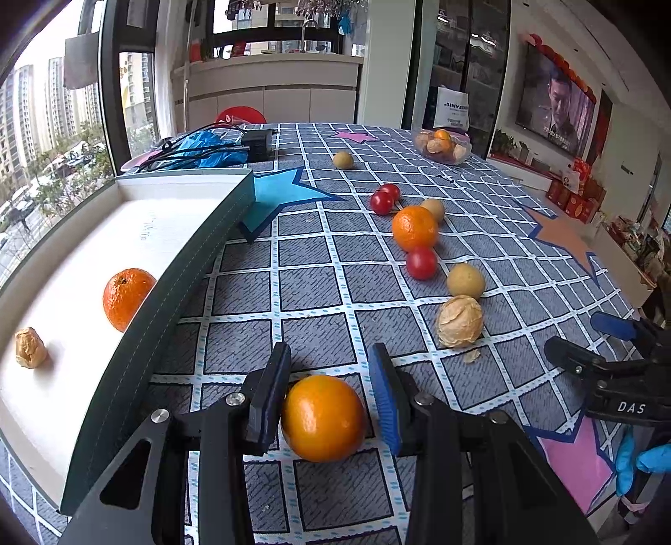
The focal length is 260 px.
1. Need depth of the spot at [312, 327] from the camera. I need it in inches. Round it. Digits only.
6
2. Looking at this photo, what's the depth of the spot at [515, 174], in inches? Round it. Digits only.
77
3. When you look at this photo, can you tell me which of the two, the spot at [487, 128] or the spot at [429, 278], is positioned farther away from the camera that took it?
spot at [487, 128]
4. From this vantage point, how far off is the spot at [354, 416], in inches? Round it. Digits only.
3
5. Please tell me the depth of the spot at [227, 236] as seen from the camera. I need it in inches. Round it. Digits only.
8
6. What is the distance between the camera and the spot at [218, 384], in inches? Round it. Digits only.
4
